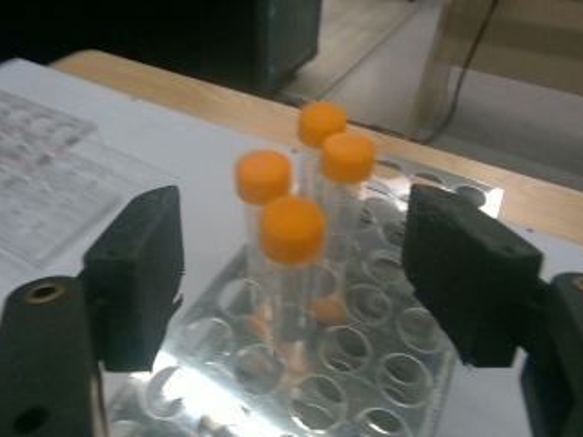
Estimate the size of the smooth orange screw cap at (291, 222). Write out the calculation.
Actual size ≈ 2.2 cm
Edge pixels: (291, 197), (291, 263)
Size in the image = 263 - 197 = 66 px
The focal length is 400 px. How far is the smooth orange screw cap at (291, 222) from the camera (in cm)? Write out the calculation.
Distance from the camera = focal length · actual size / size in the image = 400 · 2.2 / 66 = 13.3 cm
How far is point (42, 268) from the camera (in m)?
0.272
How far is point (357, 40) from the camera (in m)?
2.414
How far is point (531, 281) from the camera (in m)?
0.071
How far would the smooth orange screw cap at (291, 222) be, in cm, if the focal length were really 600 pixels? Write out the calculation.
Distance from the camera = focal length · actual size / size in the image = 600 · 2.2 / 66 = 20.0 cm
